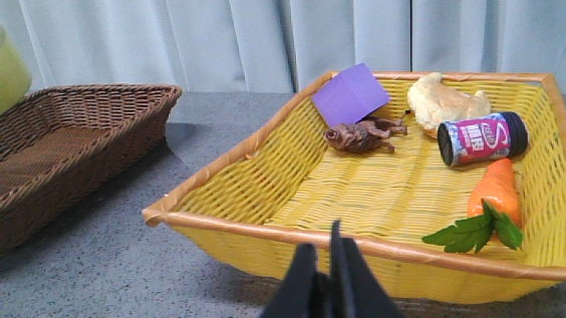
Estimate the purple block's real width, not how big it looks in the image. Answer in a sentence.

To grasp the purple block, the gripper must open about 0.079 m.

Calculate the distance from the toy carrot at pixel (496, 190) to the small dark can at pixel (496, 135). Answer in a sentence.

In the real scene, the toy carrot at pixel (496, 190) and the small dark can at pixel (496, 135) are separated by 0.126 m, point to point.

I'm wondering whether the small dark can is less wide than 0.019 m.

No

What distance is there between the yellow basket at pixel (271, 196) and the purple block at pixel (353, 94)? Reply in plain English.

Straight-line distance, the yellow basket at pixel (271, 196) to the purple block at pixel (353, 94): 0.176 m.

